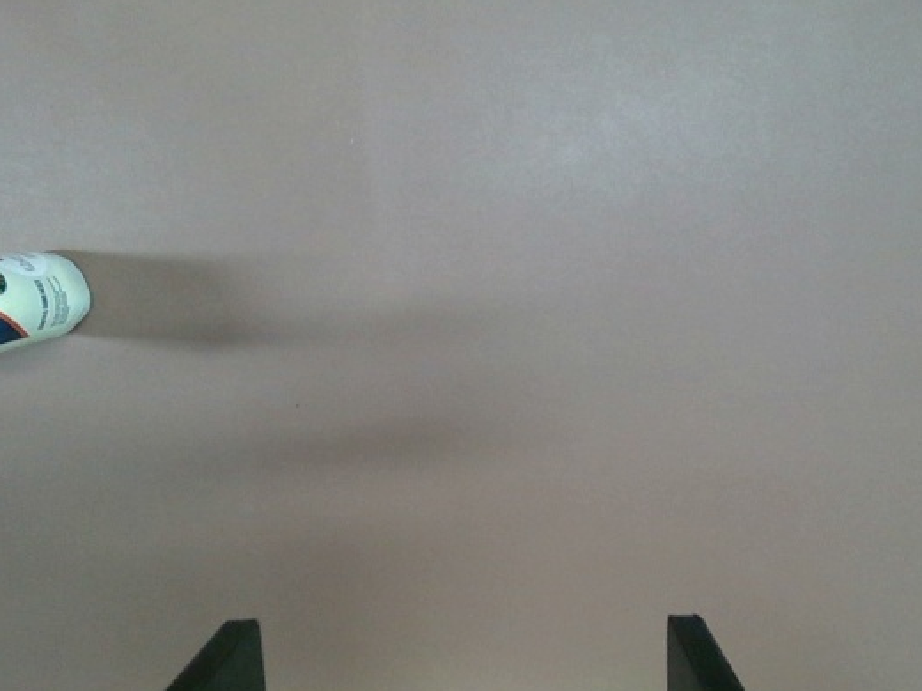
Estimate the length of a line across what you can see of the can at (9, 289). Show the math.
Physical size ≈ 7.0 cm
Endpoints: (5, 255), (18, 346)
Apparent size = √((18 - 5)² + (346 - 255)²) = 92 px
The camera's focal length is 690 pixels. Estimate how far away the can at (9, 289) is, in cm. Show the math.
Distance = focal length · physical size / apparent size = 690 · 7.0 / 92 = 52.5 cm
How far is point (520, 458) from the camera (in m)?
0.639
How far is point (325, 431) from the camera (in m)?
0.630
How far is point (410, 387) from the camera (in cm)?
62.1
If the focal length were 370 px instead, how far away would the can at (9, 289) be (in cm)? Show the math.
Distance = focal length · physical size / apparent size = 370 · 7.0 / 92 = 28.2 cm
